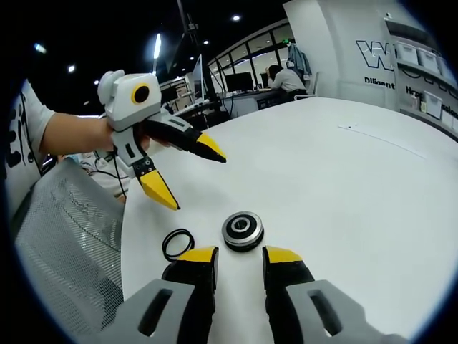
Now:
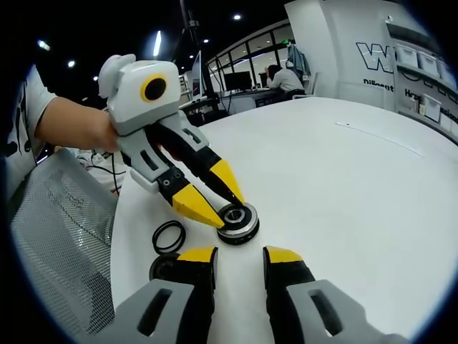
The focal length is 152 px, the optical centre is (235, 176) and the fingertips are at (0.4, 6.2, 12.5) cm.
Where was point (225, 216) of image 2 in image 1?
[232, 225]
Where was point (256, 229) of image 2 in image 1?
[261, 237]
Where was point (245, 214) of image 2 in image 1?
[250, 224]
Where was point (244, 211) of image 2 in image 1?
[249, 221]
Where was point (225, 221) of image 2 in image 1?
[231, 230]
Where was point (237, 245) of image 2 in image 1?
[243, 252]
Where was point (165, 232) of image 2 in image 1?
[174, 240]
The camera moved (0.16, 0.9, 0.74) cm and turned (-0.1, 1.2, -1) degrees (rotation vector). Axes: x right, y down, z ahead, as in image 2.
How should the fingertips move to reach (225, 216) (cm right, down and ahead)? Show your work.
Same point in image 1: (232, 225)
Lens distortion: small
With the camera's turn undone = (232, 225) rotated by (0.1, -1.2, 1) degrees = (228, 225)
Parallax in y = 225 - 216 = 9 px, too small to triangulate
Depth ≈ 13.8 cm
Right of the camera = (x - centre x) · depth / focal length = (225 - 235) · 13.8 / 152 = -0.9 cm
Down from the camera = (y - centre y) · depth / focal length = (216 - 176) · 13.8 / 152 = 3.6 cm
Offset = (right, down, depth) - fingertips = (-0.9, 3.6, 13.8) - (0.4, 6.2, 12.5) = (-1.3, -2.6, 1.3) cm
Between the fingers? no
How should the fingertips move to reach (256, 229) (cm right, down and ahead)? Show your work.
Same point in image 1: (261, 237)
Lens distortion: small
With the camera's turn undone = (261, 237) rotated by (0.1, -1.2, 1) degrees = (257, 237)
Parallax in y = 237 - 229 = 8 px, too small to triangulate
Depth ≈ 13.2 cm
Right of the camera ≈ 1.9 cm
Down from the camera ≈ 4.9 cm
Offset = (right, down, depth) - fingertips = (1.9, 4.9, 13.2) - (0.4, 6.2, 12.5) = (1.5, -1.3, 0.7) cm
Between the fingers? maybe
